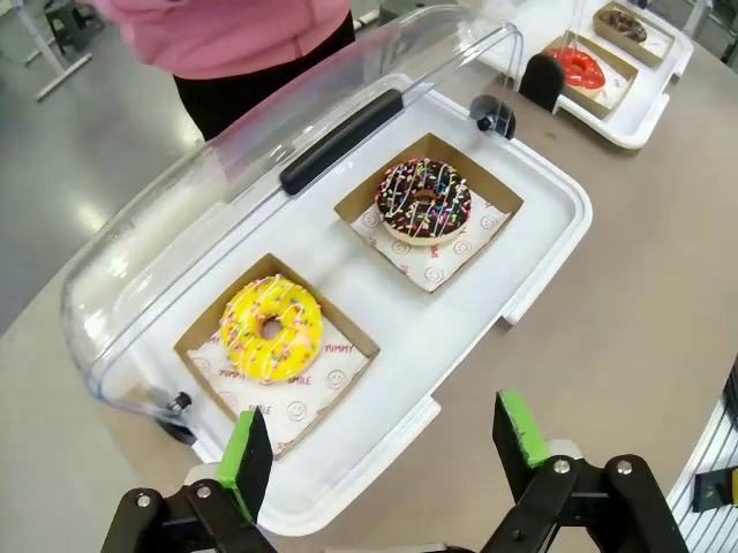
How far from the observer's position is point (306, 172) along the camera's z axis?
21.9 centimetres

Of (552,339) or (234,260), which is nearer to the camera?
(552,339)

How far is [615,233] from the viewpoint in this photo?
41.3 centimetres

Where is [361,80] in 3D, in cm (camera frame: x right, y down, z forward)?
(-0.5, -13.5, 25.6)

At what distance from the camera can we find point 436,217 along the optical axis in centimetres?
38.2

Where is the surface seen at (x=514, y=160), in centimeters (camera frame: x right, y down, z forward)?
(16.3, -13.5, 43.2)

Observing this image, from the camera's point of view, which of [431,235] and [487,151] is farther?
[487,151]

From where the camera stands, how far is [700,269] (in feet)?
1.28

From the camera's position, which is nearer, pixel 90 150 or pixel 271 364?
pixel 271 364

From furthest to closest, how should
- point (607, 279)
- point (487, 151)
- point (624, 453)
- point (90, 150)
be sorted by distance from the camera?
1. point (90, 150)
2. point (487, 151)
3. point (607, 279)
4. point (624, 453)

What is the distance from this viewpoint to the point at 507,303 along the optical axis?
365mm

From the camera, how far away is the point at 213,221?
225 mm

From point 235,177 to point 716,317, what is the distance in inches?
20.32

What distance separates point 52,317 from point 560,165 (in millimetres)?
681

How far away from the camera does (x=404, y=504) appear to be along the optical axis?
324 mm

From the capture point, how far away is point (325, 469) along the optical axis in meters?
0.33

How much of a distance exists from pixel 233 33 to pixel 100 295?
0.44 meters

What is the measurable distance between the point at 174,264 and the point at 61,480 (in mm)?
374

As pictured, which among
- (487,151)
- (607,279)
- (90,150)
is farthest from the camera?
(90,150)

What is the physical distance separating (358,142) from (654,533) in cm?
22.7

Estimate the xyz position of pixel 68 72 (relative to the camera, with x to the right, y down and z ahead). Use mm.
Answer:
(-2003, -1406, 2017)

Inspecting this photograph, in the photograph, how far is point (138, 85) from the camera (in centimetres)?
189.2

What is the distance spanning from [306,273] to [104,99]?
2.30 metres
